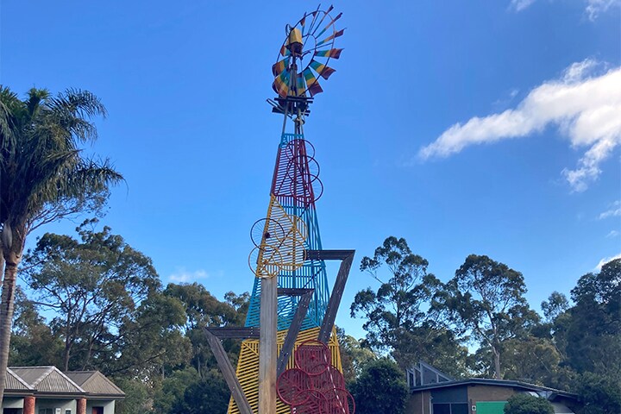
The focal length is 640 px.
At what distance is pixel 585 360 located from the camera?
115ft

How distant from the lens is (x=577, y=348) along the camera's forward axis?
116 feet

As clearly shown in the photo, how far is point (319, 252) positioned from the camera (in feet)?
52.3

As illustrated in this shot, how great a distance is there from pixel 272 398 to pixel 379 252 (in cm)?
2713

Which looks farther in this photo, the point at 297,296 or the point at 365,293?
the point at 365,293

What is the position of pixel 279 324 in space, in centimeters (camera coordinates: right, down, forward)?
(-81, 310, 1672)

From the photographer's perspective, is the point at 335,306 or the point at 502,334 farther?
the point at 502,334

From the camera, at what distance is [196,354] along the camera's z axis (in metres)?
41.6

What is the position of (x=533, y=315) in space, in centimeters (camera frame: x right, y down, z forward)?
(1326, 644, 3778)

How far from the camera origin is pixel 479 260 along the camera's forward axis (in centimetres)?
3778

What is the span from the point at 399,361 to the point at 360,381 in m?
11.1

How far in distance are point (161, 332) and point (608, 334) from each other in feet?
79.1

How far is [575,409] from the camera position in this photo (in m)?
25.2

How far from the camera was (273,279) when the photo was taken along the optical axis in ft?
40.0

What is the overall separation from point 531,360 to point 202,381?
62.4ft

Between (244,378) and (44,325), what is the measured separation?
62.0 feet

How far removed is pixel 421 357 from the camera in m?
37.1

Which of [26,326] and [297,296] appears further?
[26,326]

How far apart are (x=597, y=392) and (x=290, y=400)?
1433cm

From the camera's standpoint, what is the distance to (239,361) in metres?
17.2

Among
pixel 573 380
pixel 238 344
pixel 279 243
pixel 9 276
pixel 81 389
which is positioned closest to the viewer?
pixel 9 276

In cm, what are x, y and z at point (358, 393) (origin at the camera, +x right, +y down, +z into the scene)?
(197, 769, 2617)

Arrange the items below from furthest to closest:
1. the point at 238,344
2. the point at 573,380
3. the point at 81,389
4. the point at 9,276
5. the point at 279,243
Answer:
the point at 238,344 → the point at 573,380 → the point at 81,389 → the point at 279,243 → the point at 9,276
